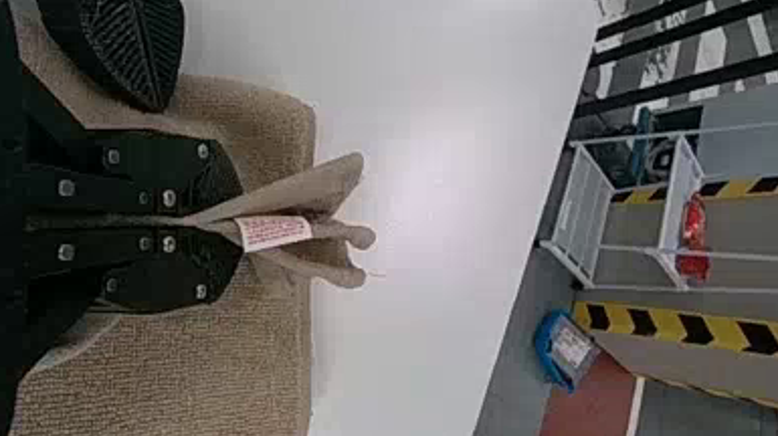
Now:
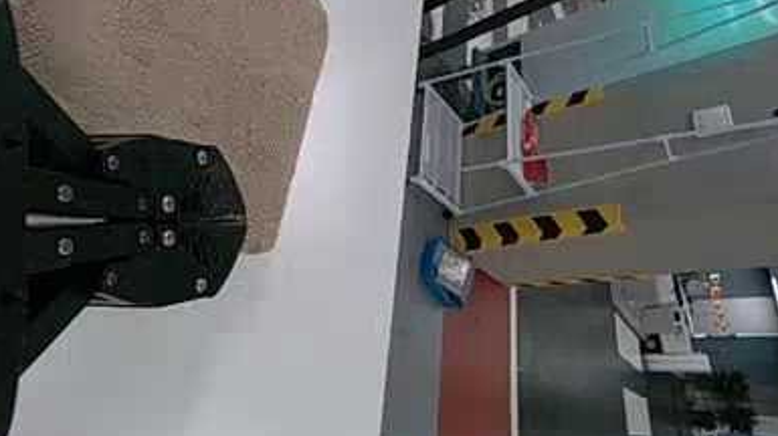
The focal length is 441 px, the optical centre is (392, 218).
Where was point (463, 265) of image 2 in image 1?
[583, 345]
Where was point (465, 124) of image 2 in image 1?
[616, 190]
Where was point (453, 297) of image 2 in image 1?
[565, 376]
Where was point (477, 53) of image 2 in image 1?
[646, 113]
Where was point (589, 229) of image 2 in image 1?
[752, 347]
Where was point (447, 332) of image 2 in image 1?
[551, 412]
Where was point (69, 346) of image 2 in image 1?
out of view
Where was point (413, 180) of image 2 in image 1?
[543, 245]
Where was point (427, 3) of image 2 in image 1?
[595, 57]
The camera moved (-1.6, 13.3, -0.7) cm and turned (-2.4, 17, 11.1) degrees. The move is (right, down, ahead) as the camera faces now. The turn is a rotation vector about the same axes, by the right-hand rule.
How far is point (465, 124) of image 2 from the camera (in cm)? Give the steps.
In image 1: (616, 190)
Lens distortion: small
Corrected for the turn = (616, 190) rotated by (2.4, -17, -11.1) degrees = (460, 148)
Disparity in y = 148 - 124 = 24 px
Pixels from centre = 148 - 218 = -70 px
Depth = (focal length * move down - pixels from centre * move ahead) / disparity = (441 * 13.3 - (-70) * (-0.7)) / 24 = (5865.3 - 49) / 24 = 5816.3 / 24 = 242.3 cm
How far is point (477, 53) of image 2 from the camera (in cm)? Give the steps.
In image 1: (646, 113)
Lens distortion: small
Corrected for the turn = (646, 113) rotated by (2.4, -17, -11.1) degrees = (473, 75)
Disparity in y = 75 - 53 = 22 px
Pixels from centre = 75 - 218 = -143 px
Depth = (focal length * move down - pixels from centre * move ahead) / disparity = (441 * 13.3 - (-143) * (-0.7)) / 22 = (5865.3 - 100.1) / 22 = 5765.2 / 22 = 262.1 cm
